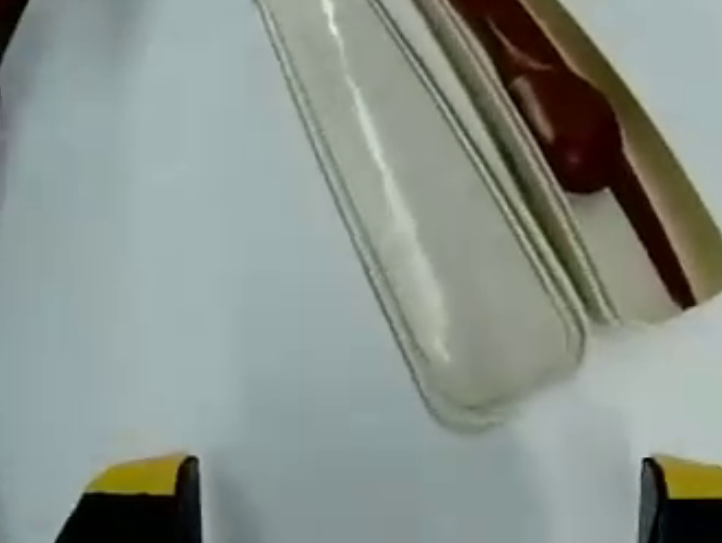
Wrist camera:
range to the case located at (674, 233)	13.4 centimeters.
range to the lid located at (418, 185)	16.4 centimeters.
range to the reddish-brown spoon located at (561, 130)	14.4 centimeters.
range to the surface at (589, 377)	13.3 centimeters.
